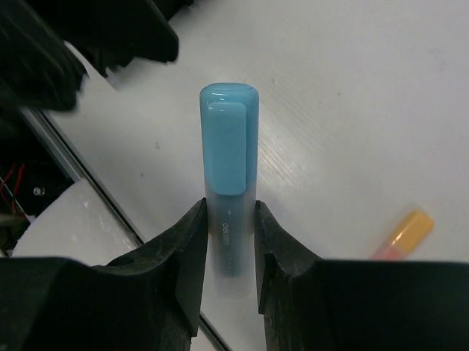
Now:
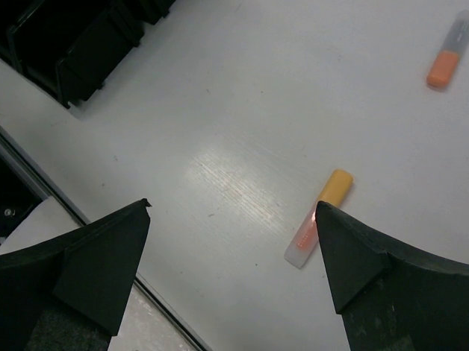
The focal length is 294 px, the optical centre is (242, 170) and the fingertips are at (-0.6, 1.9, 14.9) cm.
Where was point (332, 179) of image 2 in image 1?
[410, 220]
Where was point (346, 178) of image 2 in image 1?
[426, 223]
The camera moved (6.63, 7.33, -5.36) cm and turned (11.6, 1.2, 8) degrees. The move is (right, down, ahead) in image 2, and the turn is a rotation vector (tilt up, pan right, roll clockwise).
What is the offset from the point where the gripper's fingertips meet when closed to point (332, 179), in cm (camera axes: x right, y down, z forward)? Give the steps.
Match in image 1: (410, 220)
Lens distortion: small
Corrected for the turn = (410, 220) rotated by (-11.6, -1.2, -8) degrees = (420, 258)
Disparity in x = 420 − 332 = 88 px
Pixels from centre = 420 − 242 = 178 px
Depth = (focal length × move right − pixels from centre × move ahead) ÷ disparity = (294 × 6.63 − 178 × (-5.36)) ÷ 88 = (1949.22 − (-954.08)) ÷ 88 = 2903.3 ÷ 88 = 33.0 cm
Right of the camera = (x − centre x) × depth ÷ focal length = (332 − 242) × 33.0 ÷ 294 = 10.1 cm
Down from the camera = (y − centre y) × depth ÷ focal length = (179 − 170) × 33.0 ÷ 294 = 1.0 cm
Offset = (right, down, depth) − fingertips = (10.1, 1.0, 33.0) − (-0.6, 1.9, 14.9) = (10.7, -0.9, 18.1) cm
Is that point where the fingertips would close? no
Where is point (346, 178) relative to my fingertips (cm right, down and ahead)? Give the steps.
Match in image 1: (426, 223)
Lens distortion: small
Corrected for the turn = (426, 223) rotated by (-11.6, -1.2, -8) degrees = (436, 259)
Disparity in x = 436 − 346 = 90 px
Pixels from centre = 436 − 242 = 194 px
Depth = (focal length × move right − pixels from centre × move ahead) ÷ disparity = (294 × 6.63 − 194 × (-5.36)) ÷ 90 = (1949.22 − (-1039.84)) ÷ 90 = 2989.06 ÷ 90 = 33.2 cm
Right of the camera = (x − centre x) × depth ÷ focal length = (346 − 242) × 33.2 ÷ 294 = 11.7 cm
Down from the camera = (y − centre y) × depth ÷ focal length = (178 − 170) × 33.2 ÷ 294 = 0.9 cm
Offset = (right, down, depth) − fingertips = (11.7, 0.9, 33.2) − (-0.6, 1.9, 14.9) = (12.3, -1.0, 18.3) cm
Is that point where the fingertips would close? no
